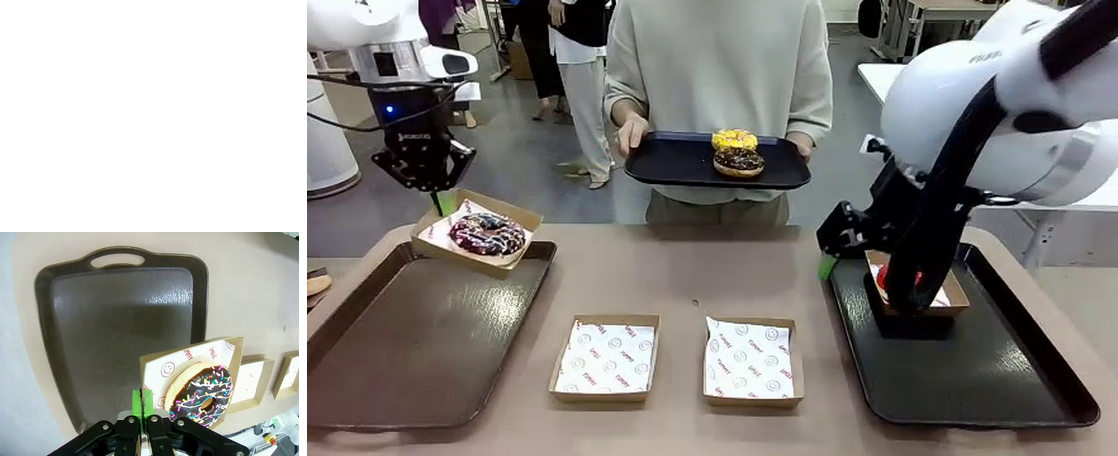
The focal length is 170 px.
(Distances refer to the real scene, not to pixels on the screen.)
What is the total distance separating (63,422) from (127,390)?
21.6cm

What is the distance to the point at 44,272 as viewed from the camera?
0.748 ft

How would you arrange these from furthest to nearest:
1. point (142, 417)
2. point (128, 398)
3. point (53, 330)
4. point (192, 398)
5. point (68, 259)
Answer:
1. point (128, 398)
2. point (53, 330)
3. point (68, 259)
4. point (192, 398)
5. point (142, 417)

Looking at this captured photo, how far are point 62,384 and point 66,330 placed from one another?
120mm

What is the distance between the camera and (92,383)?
1.116 feet

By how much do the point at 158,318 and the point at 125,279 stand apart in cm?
9.0

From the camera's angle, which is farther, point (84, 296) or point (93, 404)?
point (93, 404)

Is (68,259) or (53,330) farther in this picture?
(53,330)

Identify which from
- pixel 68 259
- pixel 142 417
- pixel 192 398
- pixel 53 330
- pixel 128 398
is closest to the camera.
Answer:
pixel 142 417

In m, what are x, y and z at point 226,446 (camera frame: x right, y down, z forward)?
(0.041, 0.051, 0.071)

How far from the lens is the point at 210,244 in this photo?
25.6 centimetres

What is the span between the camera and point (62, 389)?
329 millimetres

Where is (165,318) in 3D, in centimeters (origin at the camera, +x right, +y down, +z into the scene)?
(3.5, -5.2, 30.0)

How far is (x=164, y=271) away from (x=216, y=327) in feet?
0.498

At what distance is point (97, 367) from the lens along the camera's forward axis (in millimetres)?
327

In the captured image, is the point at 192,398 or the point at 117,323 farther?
the point at 117,323

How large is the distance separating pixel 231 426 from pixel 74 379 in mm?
481

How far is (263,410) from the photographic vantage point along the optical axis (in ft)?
1.503

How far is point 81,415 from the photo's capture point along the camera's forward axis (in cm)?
37.6

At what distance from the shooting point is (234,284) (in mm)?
288

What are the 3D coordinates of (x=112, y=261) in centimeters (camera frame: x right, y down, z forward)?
(-5.6, -14.3, 25.3)

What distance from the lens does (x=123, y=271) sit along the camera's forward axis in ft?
0.859

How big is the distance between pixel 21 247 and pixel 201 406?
0.392 m
